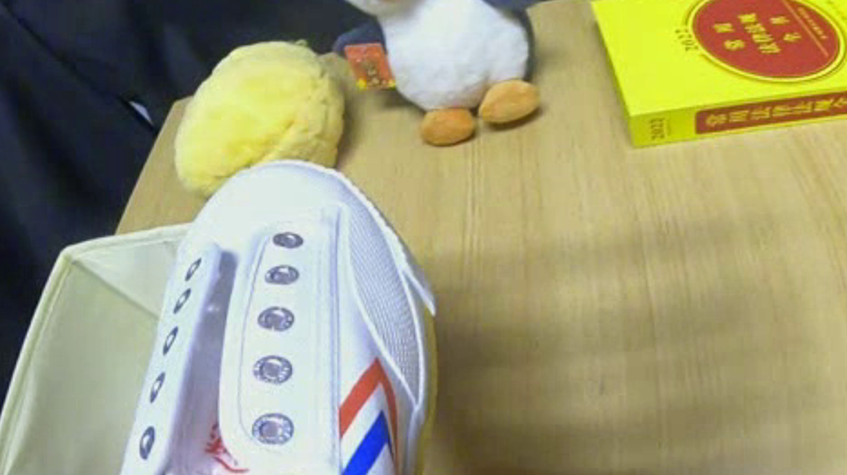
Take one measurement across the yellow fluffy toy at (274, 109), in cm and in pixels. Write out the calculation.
Real span ≈ 15.1 cm
Edge pixels: (174, 134), (343, 92)
Span in the image = √((343 - 174)² + (134 - 92)²) = 174 px
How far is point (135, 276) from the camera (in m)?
0.35
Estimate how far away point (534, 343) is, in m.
0.36
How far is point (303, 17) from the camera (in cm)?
78.6
